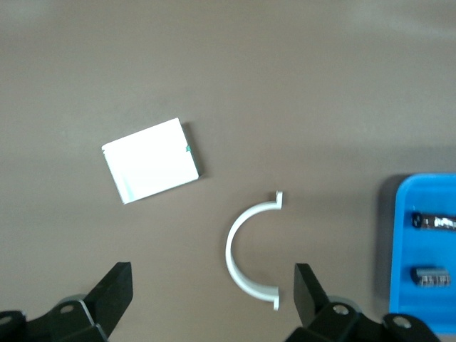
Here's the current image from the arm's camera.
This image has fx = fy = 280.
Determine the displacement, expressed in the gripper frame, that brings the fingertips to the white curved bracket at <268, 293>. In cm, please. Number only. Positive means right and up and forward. (7.4, -16.7, 28.9)
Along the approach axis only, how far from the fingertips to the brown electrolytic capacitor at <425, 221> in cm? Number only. 26.6
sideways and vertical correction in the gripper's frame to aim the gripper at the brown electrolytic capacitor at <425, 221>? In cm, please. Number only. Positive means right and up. (31.7, -3.6)
